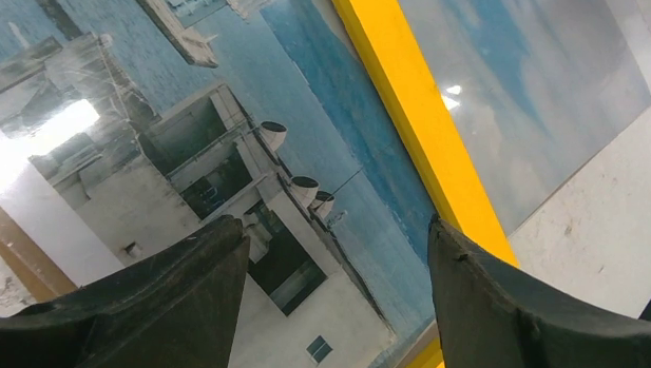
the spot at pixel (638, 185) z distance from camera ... 297 millimetres.
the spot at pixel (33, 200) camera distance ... 149 millimetres.
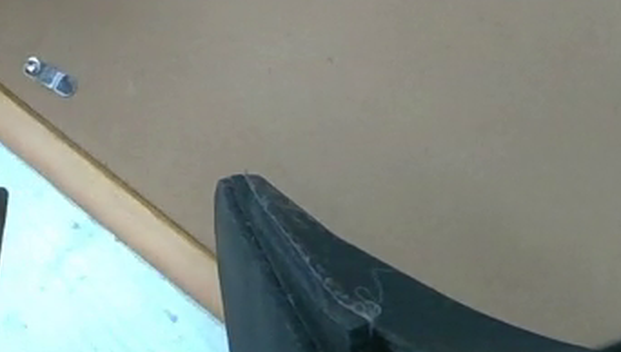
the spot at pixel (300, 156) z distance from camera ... 302 millimetres.
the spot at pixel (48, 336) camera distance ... 296 millimetres.
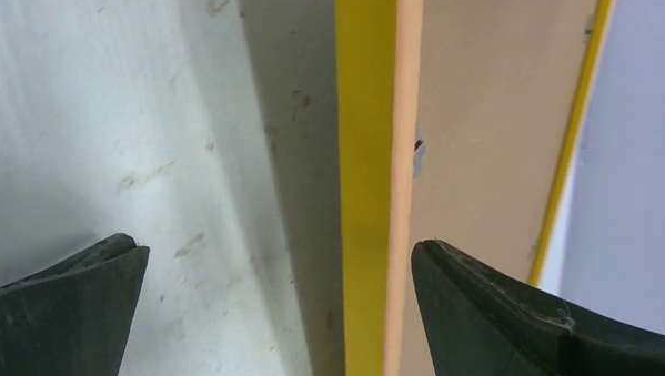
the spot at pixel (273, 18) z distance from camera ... 190 millimetres.
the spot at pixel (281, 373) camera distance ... 238 millimetres.
